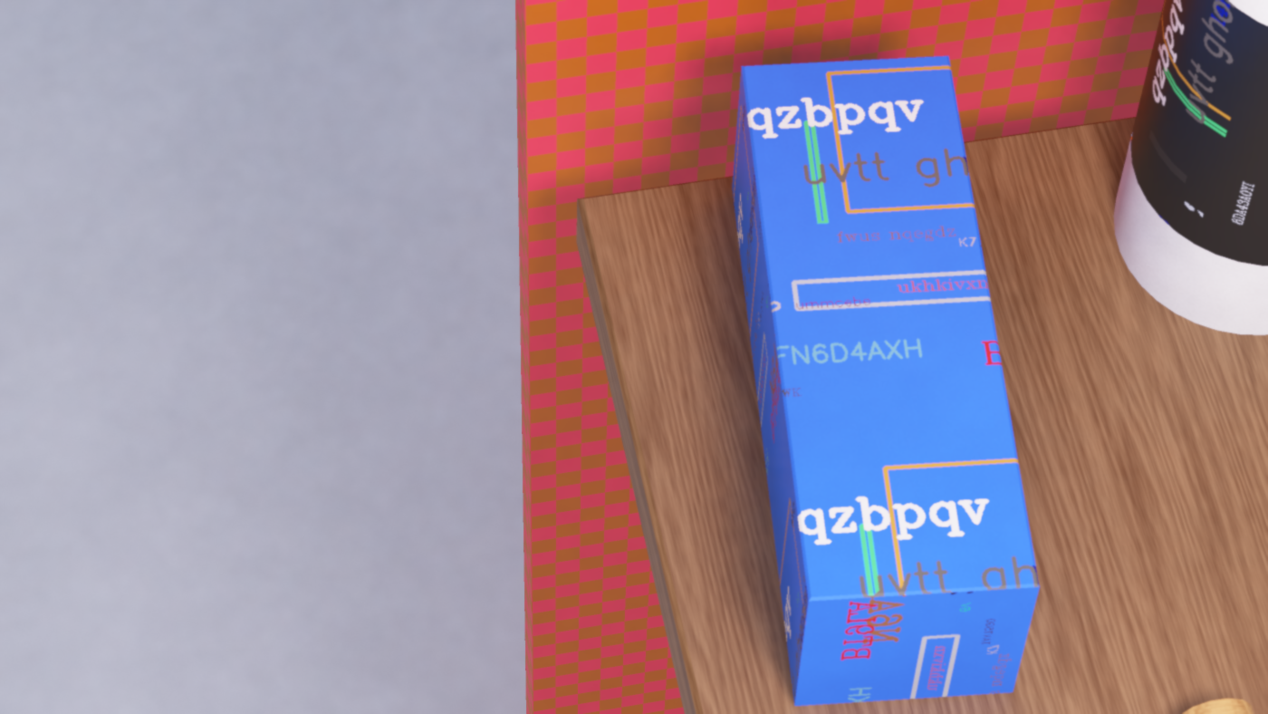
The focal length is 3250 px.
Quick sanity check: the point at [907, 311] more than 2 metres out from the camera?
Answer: No
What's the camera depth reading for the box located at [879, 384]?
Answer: About 0.999 metres
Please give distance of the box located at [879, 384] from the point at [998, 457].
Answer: About 0.043 metres
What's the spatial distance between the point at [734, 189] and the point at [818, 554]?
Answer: About 0.192 metres
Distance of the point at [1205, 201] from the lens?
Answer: About 1.047 metres
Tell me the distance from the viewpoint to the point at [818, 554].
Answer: About 0.966 metres
